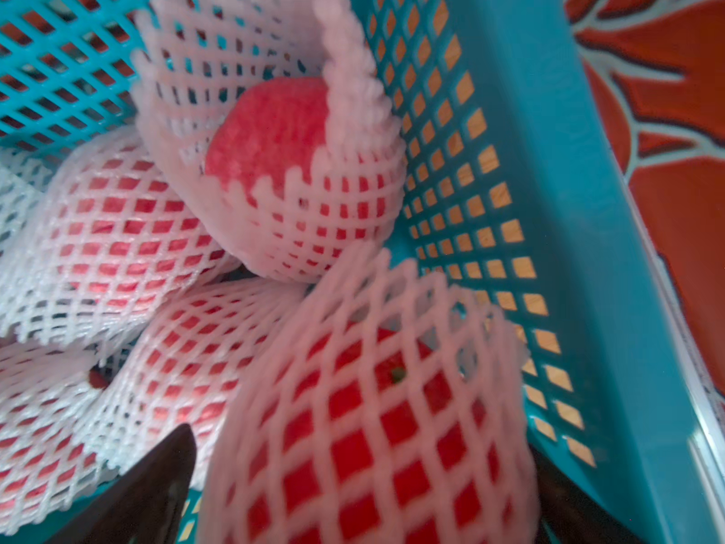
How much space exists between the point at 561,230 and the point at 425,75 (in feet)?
0.214

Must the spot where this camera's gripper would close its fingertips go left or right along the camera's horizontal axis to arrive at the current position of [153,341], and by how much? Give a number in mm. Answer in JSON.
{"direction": "left", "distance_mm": 78}

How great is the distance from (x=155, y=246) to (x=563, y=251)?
0.451ft

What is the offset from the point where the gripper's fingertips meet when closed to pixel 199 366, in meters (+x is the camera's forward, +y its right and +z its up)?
(0.016, -0.056, 0.015)

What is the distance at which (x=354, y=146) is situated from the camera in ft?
0.308

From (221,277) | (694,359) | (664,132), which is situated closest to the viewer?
(221,277)

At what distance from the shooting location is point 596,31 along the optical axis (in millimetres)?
192

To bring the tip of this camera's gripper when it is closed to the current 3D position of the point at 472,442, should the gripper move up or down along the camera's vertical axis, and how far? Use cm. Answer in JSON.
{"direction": "up", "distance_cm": 1.7}

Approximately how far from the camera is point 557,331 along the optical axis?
88 mm

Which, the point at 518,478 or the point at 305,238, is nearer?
the point at 518,478

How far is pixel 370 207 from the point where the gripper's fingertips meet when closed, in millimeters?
71

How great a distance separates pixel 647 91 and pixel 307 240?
0.214 m

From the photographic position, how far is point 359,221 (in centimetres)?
10.6

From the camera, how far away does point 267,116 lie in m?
0.094

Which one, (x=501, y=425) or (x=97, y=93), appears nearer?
(x=501, y=425)

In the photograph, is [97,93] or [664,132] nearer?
[97,93]

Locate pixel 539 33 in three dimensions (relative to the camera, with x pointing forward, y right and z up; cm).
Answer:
(7.1, 4.0, 5.0)

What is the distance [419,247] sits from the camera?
0.160m

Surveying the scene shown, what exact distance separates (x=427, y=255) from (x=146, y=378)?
0.132m

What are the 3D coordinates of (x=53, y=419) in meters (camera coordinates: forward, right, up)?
(0.132, -0.142, -0.063)

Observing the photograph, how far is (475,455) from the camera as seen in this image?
2.48 inches

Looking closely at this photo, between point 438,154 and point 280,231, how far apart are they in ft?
0.206

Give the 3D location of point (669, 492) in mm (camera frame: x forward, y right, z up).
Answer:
(74, 69, -46)

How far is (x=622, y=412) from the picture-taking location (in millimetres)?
75

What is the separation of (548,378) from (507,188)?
5.7 centimetres

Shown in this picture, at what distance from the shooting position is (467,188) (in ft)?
0.340

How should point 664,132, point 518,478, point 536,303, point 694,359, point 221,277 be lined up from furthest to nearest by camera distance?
point 694,359 → point 664,132 → point 221,277 → point 536,303 → point 518,478
